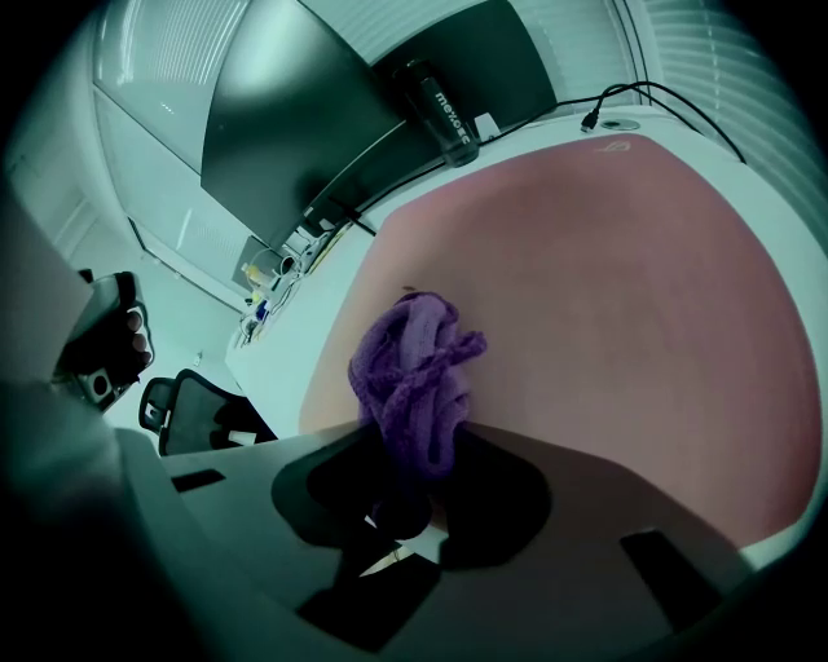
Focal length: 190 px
Operator: How much jaw opening does the purple cloth at (409, 384) require?
Robot: ~6.3 centimetres
Operator: Please report the distance between the lens and the purple cloth at (409, 384).
Robot: ~8.5 centimetres
